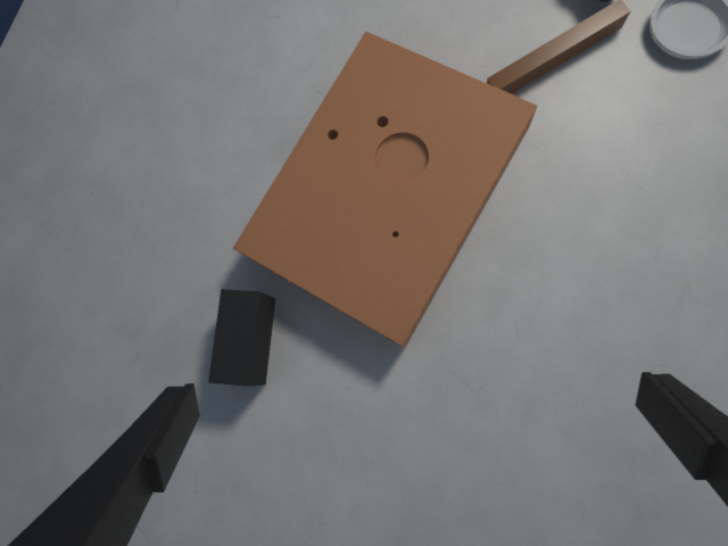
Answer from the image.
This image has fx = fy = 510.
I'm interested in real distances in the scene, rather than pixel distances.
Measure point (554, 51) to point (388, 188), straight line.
169 millimeters
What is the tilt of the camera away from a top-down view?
14°
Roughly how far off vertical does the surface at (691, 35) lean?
90°
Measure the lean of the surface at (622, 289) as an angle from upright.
90°
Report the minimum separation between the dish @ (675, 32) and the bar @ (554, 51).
18 millimeters
